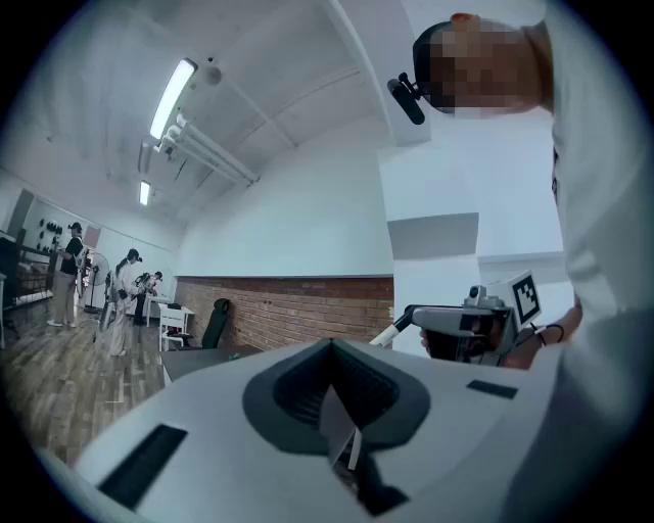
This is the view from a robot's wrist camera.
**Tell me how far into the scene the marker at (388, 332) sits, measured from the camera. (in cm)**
18.9

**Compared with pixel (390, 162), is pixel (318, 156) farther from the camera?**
yes

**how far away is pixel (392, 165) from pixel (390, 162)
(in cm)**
3.0

